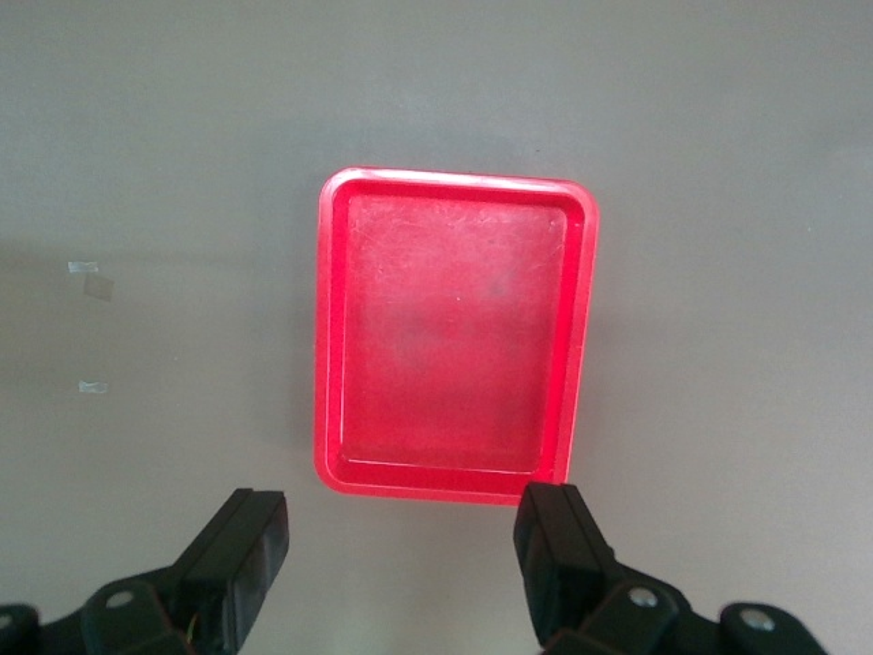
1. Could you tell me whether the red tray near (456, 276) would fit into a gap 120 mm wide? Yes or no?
No
